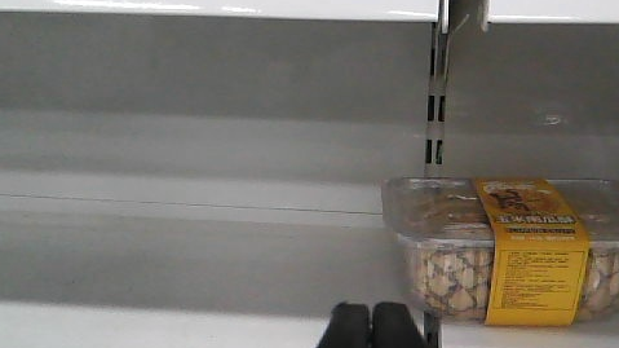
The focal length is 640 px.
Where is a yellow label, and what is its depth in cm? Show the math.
Pixel: (543, 243)
Edges: (495, 253), (589, 246)
Size in pixels = √((589 - 495)² + (253 - 246)²) = 94 px
True size ≈ 7.2 cm
Depth = focal length · true size / size in pixels = 640 · 7.2 / 94 = 49.0 cm
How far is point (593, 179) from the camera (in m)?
0.642
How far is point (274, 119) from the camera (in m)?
0.712
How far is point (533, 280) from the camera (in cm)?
51.1
